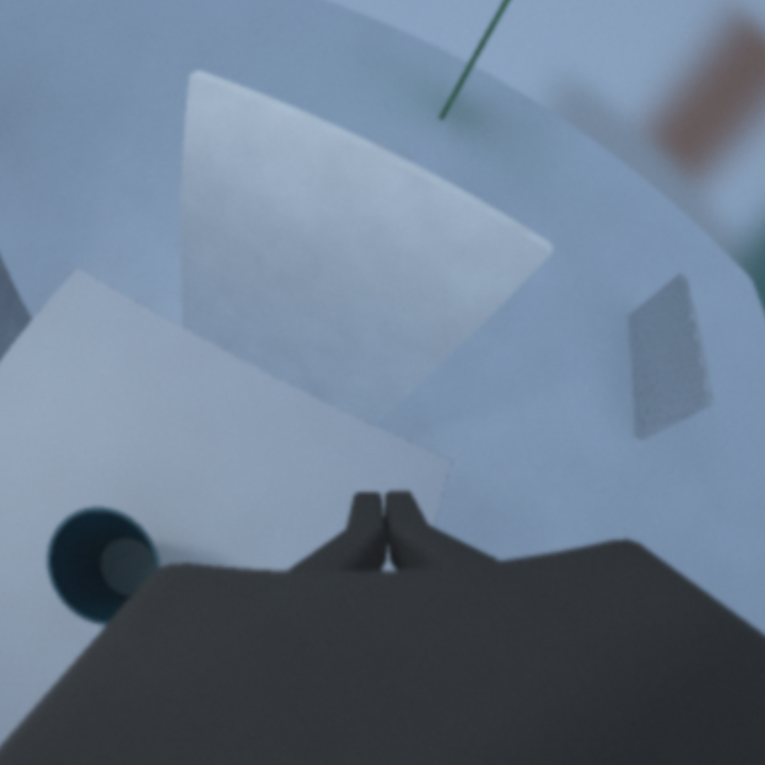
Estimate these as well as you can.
[request] Still short of the cup after the jaws advance 10 cm straight ahead?
[reply] Yes.
[request] Lateral shift needed to align the end effector with the cup, in centimetres?
[reply] Left 24.9 cm.
[request] pointing at the spot at pixel (99, 495): required horizontal and vertical move
(in centimetres)
[reply] Left 26.2 cm, down 10.0 cm.
[request] Relative to the gripper, is the spot at pixel (235, 408) on the left?
[reply] Yes.
[request] I want to know how far the spot at pixel (99, 495) is from the camera. (in centimetres)
[reply] 34.7 cm.
[request] Which way, up or down in the wrist camera picture, should the jaws move so they point straight at the cup?
[reply] Down.
